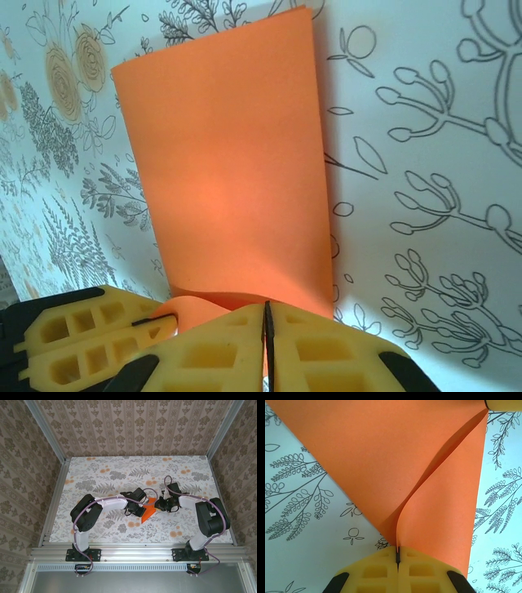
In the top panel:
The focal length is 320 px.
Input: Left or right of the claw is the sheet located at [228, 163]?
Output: left
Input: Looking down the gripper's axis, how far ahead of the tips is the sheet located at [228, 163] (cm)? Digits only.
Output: 2.5
